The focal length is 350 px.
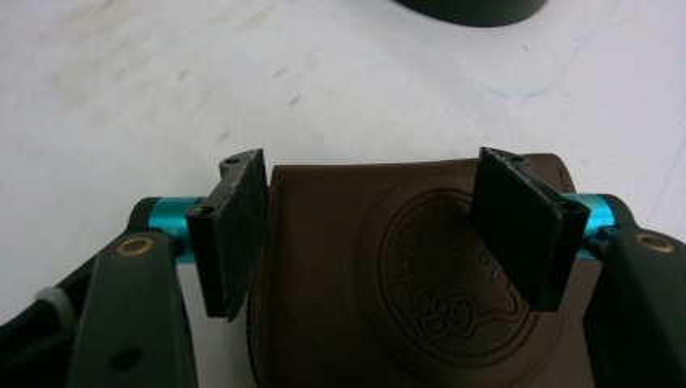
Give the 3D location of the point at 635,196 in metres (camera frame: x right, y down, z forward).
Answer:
(0.135, 0.001, 0.160)

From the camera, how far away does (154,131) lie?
0.409 ft

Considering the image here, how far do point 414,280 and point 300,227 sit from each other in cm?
3.6

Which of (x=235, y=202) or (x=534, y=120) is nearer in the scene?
(x=235, y=202)

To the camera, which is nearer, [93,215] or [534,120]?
[93,215]

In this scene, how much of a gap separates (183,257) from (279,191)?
0.036 meters

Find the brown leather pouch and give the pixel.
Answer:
(389,283)

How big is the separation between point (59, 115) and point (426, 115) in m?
0.138

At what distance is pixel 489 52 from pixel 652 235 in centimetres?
13.4

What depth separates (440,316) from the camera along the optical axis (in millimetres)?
105

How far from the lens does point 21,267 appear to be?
10.1 cm

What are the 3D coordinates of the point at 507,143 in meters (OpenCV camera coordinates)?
(0.073, -0.023, 0.155)

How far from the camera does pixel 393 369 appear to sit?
0.327ft

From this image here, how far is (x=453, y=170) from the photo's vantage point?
4.46 inches

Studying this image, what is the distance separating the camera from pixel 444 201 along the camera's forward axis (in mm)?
108

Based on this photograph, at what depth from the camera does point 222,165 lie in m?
0.093

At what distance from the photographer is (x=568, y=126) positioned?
16.9 cm

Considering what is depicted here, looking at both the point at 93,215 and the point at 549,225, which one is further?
the point at 93,215
